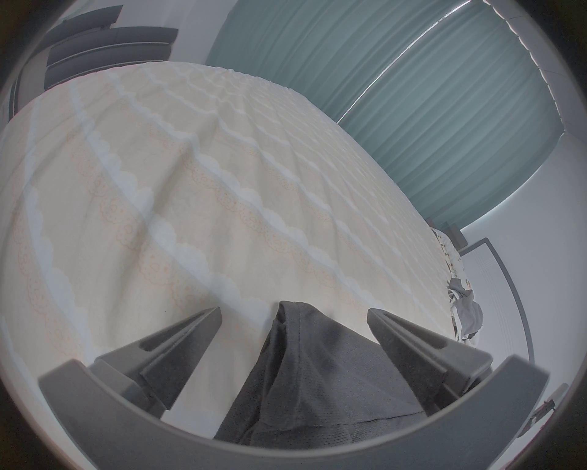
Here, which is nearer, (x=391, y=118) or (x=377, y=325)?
(x=377, y=325)

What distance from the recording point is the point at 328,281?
0.148 metres

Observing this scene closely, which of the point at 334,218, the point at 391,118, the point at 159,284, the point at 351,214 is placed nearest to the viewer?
the point at 159,284

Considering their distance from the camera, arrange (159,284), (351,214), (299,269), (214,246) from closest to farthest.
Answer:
(159,284)
(214,246)
(299,269)
(351,214)

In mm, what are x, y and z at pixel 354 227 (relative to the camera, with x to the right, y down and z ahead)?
(94, -11, 234)

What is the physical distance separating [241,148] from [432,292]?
0.553 meters

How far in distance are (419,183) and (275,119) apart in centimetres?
153.9

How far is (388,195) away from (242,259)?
611 millimetres

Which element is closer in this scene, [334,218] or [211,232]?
[211,232]

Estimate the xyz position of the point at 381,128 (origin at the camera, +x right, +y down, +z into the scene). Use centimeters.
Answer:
(73.4, -88.6, 106.3)

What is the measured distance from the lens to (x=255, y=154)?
182mm

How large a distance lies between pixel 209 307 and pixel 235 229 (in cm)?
6.0

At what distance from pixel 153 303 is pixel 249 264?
0.067m

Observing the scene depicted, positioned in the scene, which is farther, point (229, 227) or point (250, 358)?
point (229, 227)

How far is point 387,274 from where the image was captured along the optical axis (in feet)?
0.746

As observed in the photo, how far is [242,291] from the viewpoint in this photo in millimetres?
100

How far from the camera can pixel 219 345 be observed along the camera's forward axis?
0.249 ft

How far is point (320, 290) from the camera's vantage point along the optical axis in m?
0.138

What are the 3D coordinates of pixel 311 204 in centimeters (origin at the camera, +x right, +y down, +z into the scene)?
(2.4, -3.8, 19.6)

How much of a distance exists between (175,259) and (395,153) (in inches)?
62.92

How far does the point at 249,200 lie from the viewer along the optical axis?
0.466 ft

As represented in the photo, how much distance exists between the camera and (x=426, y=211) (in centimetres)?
133.5

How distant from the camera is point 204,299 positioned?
85mm
